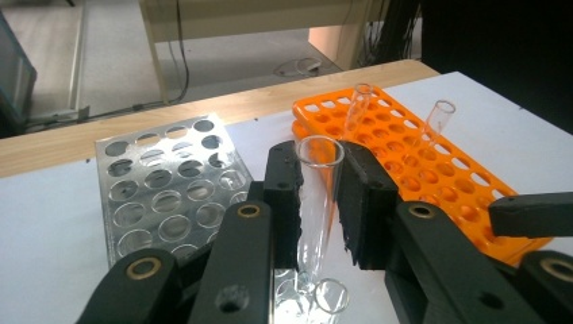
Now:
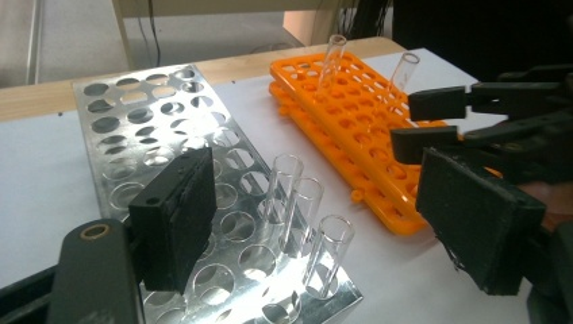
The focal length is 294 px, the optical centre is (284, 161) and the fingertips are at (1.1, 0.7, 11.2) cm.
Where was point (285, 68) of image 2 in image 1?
[309, 107]
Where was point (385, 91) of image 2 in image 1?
[418, 131]
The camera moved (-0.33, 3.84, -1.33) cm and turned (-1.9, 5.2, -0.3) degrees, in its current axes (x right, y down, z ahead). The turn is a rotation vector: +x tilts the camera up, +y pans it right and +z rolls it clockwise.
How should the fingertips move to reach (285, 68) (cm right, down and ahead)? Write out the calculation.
Match in image 1: (309, 107)
Lens distortion: small
Corrected for the turn = (309, 107) rotated by (1.9, -5.2, 0.3) degrees = (283, 97)
Disparity in y = 97 − 68 = 29 px
Pixels from centre = 97 − 161 = -64 px
Depth = (focal length × move down − pixels from centre × move ahead) / disparity = (294 × 3.84 − (-64) × (-1.33)) / 29 = (1128.96 − 85.12) / 29 = 1043.84 / 29 = 36.0 cm
Right of the camera = (x − centre x) × depth / focal length = (285 − 284) × 36.0 / 294 = 0.1 cm
Down from the camera = (y − centre y) × depth / focal length = (68 − 161) × 36.0 / 294 = -11.4 cm
Offset = (right, down, depth) − fingertips = (0.1, -11.4, 36.0) − (1.1, 0.7, 11.2) = (-1.0, -12.1, 24.8) cm
Between the fingers? no
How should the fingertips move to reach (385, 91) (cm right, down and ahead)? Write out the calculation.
Match in image 1: (418, 131)
Lens distortion: small
Corrected for the turn = (418, 131) rotated by (1.9, -5.2, 0.3) degrees = (388, 123)
Disparity in y = 123 − 91 = 32 px
Pixels from centre = 123 − 161 = -38 px
Depth = (focal length × move down − pixels from centre × move ahead) / disparity = (294 × 3.84 − (-38) × (-1.33)) / 32 = (1128.96 − 50.54) / 32 = 1078.42 / 32 = 33.7 cm
Right of the camera = (x − centre x) × depth / focal length = (385 − 284) × 33.7 / 294 = 11.6 cm
Down from the camera = (y − centre y) × depth / focal length = (91 − 161) × 33.7 / 294 = -8.0 cm
Offset = (right, down, depth) − fingertips = (11.6, -8.0, 33.7) − (1.1, 0.7, 11.2) = (10.5, -8.7, 22.5) cm
Between the fingers? no
